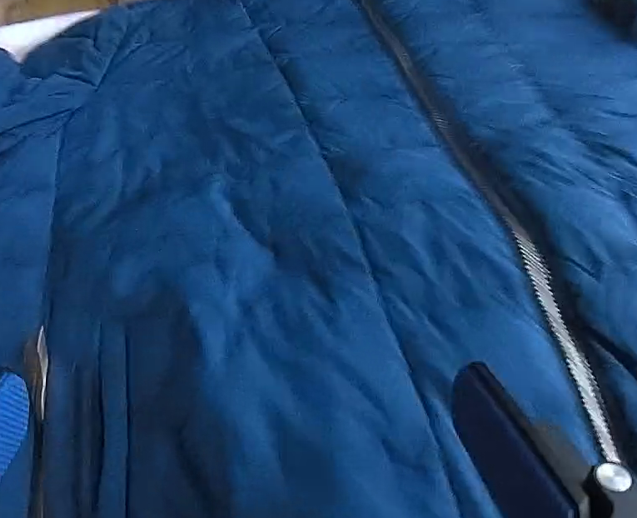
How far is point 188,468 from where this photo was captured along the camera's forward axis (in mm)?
143

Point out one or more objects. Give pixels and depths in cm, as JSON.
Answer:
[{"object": "large blue quilted jacket", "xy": [284, 221], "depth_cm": 21.5}]

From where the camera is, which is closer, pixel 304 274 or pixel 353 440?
pixel 353 440

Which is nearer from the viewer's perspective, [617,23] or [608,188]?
[608,188]

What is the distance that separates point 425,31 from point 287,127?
0.152 meters

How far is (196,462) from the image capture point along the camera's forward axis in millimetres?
145

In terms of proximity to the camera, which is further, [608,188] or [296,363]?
[608,188]

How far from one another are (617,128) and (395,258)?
17.3 cm

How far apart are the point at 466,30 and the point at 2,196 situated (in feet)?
1.066

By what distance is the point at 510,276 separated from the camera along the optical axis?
0.194m

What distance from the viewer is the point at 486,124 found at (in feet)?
0.865

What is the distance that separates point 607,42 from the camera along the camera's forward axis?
34.1 centimetres

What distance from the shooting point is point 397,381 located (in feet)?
0.536

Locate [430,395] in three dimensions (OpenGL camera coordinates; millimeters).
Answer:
(37, -44, -161)

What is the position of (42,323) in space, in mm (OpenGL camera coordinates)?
(-108, -27, -182)

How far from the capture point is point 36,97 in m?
0.277

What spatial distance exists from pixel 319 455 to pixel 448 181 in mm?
139

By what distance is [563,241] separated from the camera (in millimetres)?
204
